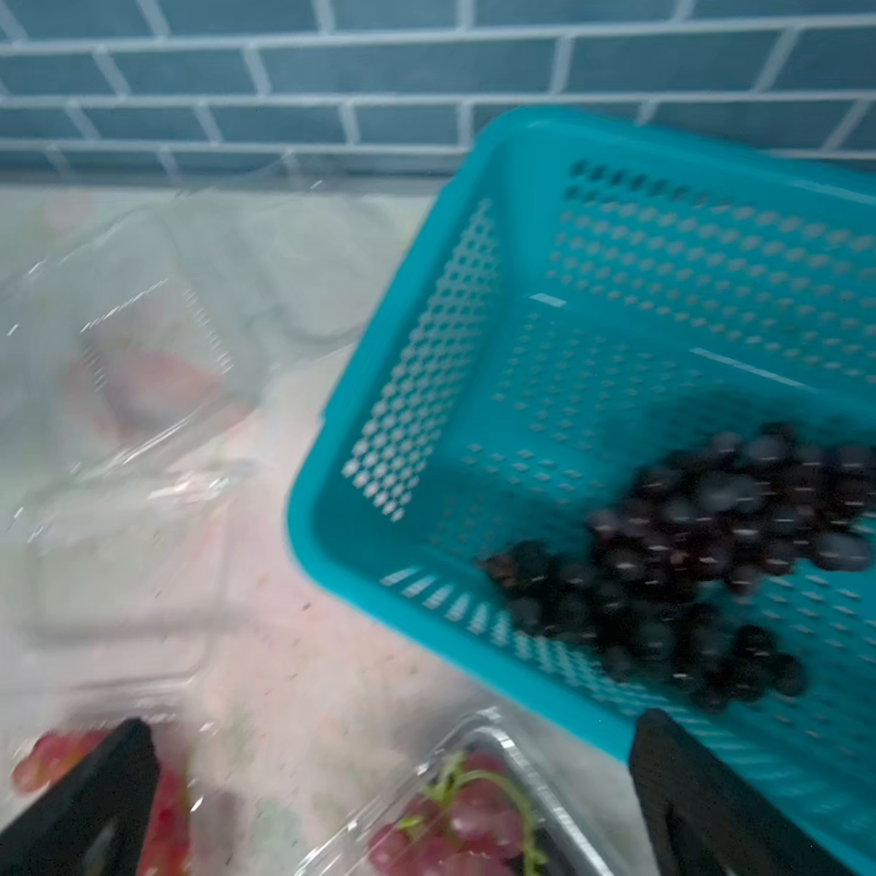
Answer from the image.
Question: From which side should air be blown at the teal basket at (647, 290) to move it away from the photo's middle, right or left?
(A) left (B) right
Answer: A

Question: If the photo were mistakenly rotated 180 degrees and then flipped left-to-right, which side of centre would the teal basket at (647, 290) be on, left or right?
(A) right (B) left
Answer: A

